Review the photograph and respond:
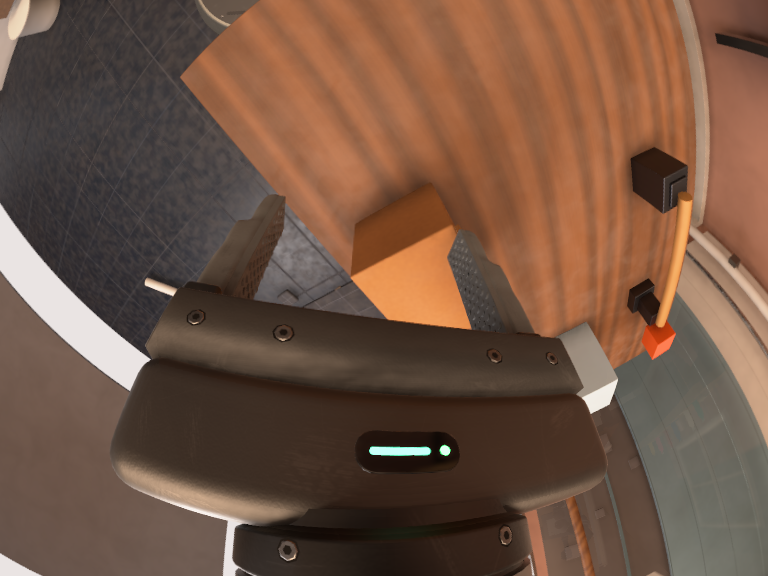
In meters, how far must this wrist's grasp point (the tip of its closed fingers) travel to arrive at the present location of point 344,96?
0.178

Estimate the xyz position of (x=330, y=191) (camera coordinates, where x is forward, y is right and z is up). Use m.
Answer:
(0.303, -0.058, 0.105)

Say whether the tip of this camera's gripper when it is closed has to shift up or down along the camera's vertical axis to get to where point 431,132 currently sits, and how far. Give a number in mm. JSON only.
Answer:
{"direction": "up", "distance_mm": 125}

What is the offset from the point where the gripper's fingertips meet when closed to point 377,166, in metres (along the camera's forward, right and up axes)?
(0.138, 0.000, 0.095)

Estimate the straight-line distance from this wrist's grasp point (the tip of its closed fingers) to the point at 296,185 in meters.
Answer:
0.189

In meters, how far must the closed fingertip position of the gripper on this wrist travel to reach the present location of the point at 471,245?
0.052

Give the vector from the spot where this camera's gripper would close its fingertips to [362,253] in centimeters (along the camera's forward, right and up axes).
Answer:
(12.3, -1.4, 0.1)

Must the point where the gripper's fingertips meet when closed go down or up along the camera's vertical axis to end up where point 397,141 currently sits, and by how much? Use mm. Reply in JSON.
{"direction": "up", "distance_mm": 116}

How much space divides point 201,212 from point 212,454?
1.396m

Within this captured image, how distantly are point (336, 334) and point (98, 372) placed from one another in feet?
12.987

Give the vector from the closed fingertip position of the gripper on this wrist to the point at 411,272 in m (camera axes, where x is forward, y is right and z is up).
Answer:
(0.105, 0.030, -0.018)

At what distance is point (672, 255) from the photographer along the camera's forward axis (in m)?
0.270

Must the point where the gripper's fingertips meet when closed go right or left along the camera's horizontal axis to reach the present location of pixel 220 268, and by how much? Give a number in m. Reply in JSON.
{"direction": "left", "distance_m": 0.047}

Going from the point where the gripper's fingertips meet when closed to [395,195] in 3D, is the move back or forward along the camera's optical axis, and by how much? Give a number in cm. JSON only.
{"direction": "forward", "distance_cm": 16.1}

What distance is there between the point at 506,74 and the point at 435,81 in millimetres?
75

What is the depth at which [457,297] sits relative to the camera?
27.7 cm

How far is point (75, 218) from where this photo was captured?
1.000 metres

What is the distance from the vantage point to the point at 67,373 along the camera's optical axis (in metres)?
1.706

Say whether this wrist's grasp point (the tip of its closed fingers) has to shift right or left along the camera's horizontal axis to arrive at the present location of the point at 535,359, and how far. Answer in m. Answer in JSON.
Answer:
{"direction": "right", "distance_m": 0.048}

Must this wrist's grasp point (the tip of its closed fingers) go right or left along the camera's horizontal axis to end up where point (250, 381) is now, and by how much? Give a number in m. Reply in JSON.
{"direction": "left", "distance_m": 0.018}
